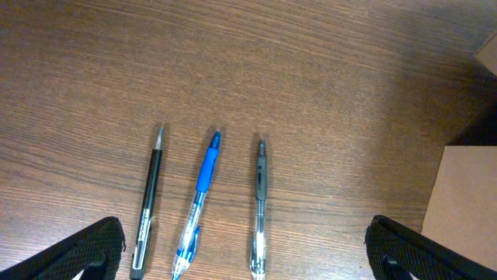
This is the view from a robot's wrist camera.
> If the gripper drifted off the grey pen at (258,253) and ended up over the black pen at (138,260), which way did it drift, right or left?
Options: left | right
left
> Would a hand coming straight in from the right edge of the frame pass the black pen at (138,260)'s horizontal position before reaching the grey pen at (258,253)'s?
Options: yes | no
no
